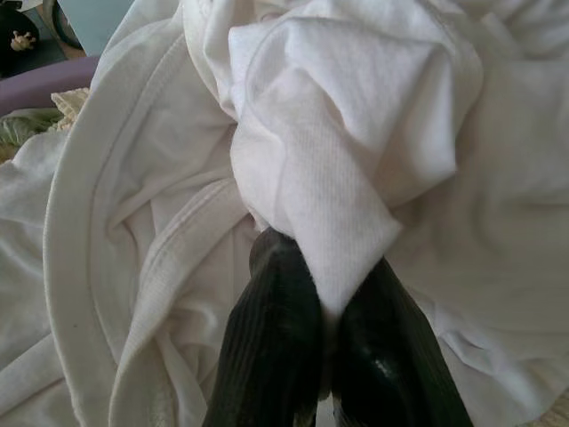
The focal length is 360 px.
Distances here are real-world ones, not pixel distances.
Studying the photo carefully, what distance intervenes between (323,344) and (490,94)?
78 mm

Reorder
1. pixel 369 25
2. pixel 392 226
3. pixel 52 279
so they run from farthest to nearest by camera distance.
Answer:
1. pixel 52 279
2. pixel 369 25
3. pixel 392 226

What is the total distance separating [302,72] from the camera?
6.9 centimetres

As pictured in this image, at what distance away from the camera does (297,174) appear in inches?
2.40

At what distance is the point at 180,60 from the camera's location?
0.117 metres

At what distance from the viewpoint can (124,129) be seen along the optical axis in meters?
0.112

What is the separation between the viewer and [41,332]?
12.0 cm

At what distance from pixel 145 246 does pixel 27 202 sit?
0.171ft

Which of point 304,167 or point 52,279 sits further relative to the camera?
point 52,279

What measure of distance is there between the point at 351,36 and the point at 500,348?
10.4 cm

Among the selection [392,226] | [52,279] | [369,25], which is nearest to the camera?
[392,226]

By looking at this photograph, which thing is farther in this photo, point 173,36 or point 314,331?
point 173,36

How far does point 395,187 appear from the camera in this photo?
76 millimetres

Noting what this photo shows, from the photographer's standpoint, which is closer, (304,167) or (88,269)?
(304,167)

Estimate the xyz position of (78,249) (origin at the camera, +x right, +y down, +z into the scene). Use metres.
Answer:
(-0.062, 0.012, 0.107)

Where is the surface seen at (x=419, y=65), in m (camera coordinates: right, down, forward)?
(0.024, -0.026, 0.063)

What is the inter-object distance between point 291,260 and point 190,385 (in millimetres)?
56

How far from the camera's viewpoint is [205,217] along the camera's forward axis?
10.1 cm

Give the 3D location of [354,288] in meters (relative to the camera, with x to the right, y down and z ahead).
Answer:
(0.012, 0.014, 0.062)

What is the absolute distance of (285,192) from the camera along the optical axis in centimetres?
6.3

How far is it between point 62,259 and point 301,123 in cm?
8.5

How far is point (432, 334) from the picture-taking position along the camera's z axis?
0.189ft

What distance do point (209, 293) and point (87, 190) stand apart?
0.050 meters
